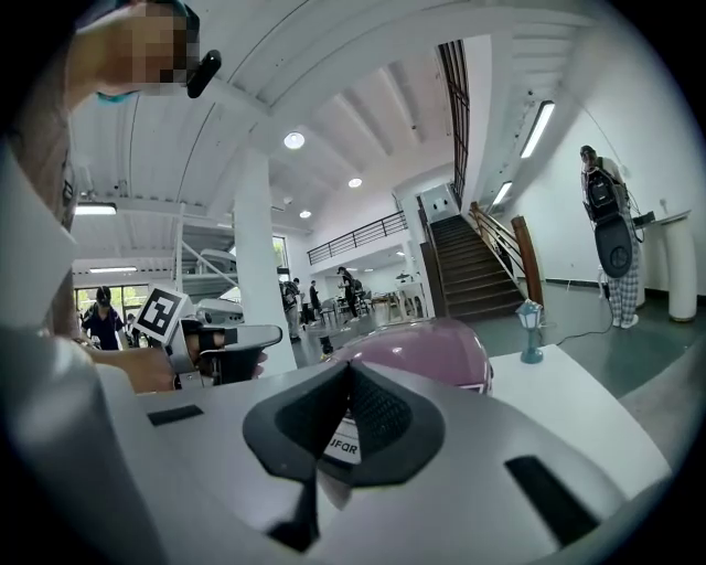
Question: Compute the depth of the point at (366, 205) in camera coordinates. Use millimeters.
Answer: 7272 millimeters

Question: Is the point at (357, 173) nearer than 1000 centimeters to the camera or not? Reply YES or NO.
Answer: YES

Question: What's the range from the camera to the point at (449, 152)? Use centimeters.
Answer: 511.0 centimeters

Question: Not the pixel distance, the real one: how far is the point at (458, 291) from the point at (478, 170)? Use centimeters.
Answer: 222.7 centimeters

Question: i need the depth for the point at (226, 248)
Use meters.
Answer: 1.648 meters

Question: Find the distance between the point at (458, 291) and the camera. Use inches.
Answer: 104.1 inches

